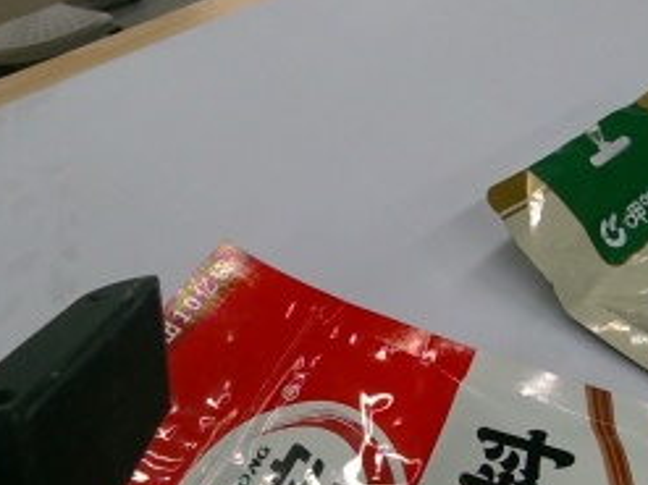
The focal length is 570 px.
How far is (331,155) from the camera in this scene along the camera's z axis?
274mm

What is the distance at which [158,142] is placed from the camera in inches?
11.98

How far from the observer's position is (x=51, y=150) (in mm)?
314

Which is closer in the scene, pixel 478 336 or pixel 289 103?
pixel 478 336

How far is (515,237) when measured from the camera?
0.191 m

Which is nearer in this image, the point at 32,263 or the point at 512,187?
the point at 512,187

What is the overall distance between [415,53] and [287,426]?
0.237m

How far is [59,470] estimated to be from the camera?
6.6 cm

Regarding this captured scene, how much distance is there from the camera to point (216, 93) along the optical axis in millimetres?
332

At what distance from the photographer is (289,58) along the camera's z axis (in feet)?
1.138

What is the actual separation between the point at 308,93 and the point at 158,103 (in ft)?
0.285

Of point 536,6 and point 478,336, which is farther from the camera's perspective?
point 536,6

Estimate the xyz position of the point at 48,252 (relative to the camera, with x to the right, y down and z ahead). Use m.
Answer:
(-0.121, 0.005, 0.257)

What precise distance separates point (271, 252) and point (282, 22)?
0.211 meters

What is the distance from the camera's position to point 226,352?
192mm

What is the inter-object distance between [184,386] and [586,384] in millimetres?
127

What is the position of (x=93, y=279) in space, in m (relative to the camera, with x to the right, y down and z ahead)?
(-0.095, 0.015, 0.241)
